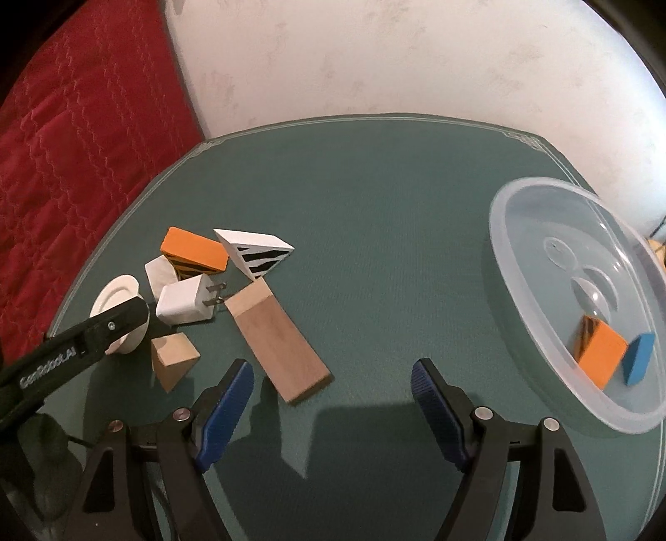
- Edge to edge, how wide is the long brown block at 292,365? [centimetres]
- The width of the long brown block at 292,365 is 2.7 centimetres.
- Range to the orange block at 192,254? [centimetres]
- Seen from the camera, the orange block at 192,254 lies at a depth of 17.9 centimetres.
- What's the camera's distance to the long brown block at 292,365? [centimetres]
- The long brown block at 292,365 lies at roughly 12.2 centimetres from the camera.
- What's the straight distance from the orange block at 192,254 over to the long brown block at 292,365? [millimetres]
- The orange block at 192,254 and the long brown block at 292,365 are 127 millimetres apart.
